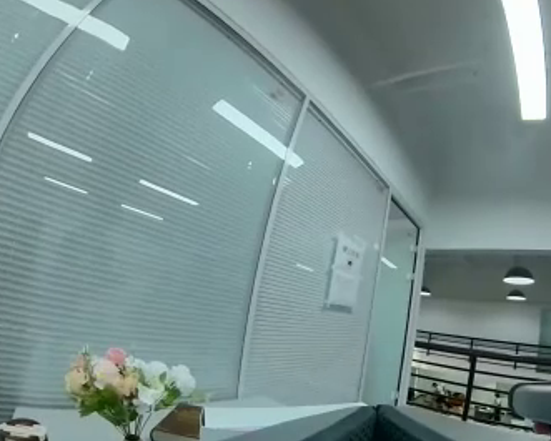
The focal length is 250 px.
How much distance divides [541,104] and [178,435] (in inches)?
107.16

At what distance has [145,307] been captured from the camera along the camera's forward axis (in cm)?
92.3

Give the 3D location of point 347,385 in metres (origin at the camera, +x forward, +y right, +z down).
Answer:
(1.553, 0.454, 1.204)

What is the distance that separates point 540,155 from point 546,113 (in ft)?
4.54

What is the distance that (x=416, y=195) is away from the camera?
102.10 inches

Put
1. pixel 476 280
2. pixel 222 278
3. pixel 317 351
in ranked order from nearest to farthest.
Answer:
pixel 222 278
pixel 317 351
pixel 476 280

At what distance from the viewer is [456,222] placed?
254.3cm

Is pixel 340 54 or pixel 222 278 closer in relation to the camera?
pixel 222 278

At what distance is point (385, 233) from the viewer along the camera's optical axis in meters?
2.06

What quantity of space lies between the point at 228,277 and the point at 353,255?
0.96 meters

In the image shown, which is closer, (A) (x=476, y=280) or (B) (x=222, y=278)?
(B) (x=222, y=278)

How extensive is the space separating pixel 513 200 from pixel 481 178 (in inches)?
20.22

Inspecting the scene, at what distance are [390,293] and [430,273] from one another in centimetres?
304.4

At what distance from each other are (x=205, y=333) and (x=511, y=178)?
11.358 feet

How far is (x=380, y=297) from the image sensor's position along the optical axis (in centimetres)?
201.8

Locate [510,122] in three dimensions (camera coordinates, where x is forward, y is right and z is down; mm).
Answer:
(1928, 2305, -1239)

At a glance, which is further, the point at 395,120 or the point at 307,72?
the point at 395,120

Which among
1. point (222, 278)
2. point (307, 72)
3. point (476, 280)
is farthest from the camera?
point (476, 280)

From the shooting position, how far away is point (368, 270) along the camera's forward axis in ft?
6.16

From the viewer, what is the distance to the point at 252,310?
1.18 metres

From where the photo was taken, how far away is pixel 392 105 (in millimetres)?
2332

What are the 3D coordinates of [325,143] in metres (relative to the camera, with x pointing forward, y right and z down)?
(1.662, 0.300, -0.504)

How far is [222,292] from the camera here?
44.10 inches
